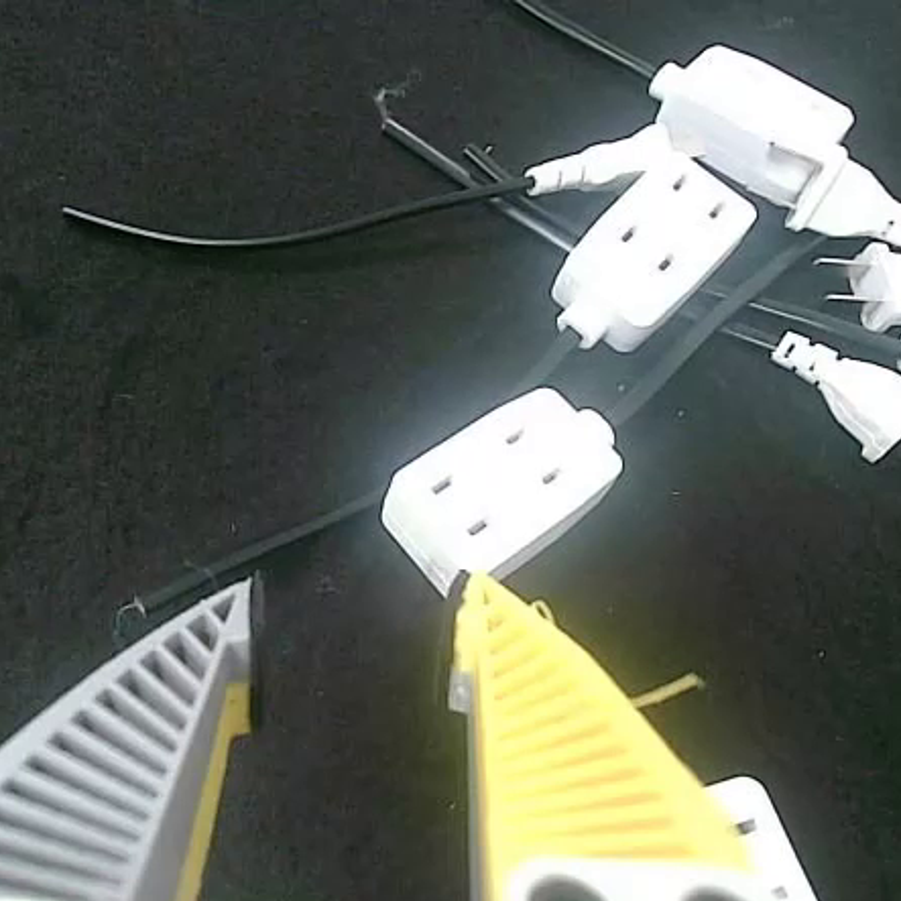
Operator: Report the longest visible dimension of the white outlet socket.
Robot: About 5.6 centimeters, I think.
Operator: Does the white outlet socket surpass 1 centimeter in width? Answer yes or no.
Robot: yes
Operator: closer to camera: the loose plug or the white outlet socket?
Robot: Going with the white outlet socket.
